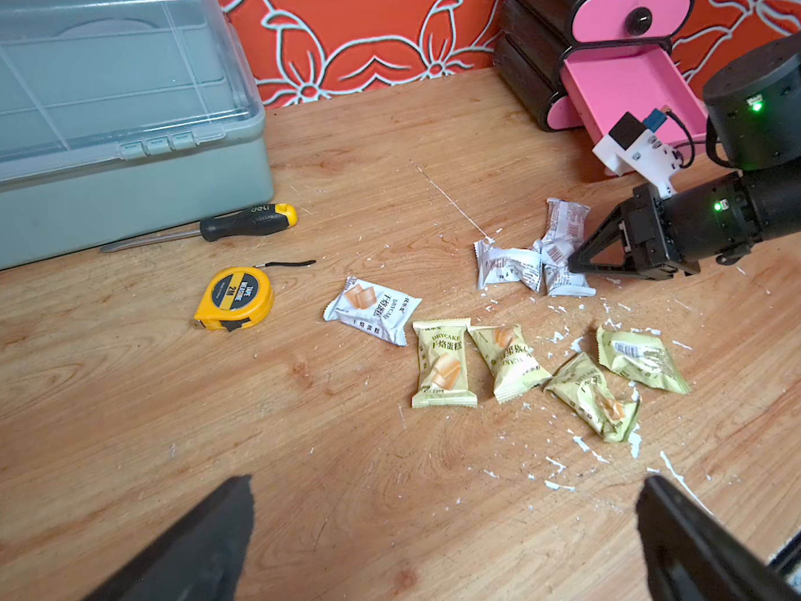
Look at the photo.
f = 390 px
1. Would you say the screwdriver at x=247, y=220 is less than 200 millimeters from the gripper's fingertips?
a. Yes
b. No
b
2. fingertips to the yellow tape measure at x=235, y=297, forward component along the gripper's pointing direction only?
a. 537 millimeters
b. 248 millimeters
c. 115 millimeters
b
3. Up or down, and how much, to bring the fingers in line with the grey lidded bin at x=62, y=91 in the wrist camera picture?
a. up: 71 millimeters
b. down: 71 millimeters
a
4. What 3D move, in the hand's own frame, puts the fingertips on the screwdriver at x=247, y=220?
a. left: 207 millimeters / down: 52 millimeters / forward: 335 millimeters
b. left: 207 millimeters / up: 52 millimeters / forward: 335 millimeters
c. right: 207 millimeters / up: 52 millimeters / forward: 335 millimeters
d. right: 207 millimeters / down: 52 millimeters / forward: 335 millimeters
a
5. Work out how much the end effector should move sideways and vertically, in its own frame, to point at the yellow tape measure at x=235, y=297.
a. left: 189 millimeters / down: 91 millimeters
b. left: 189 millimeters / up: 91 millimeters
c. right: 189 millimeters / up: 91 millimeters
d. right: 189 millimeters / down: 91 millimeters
a
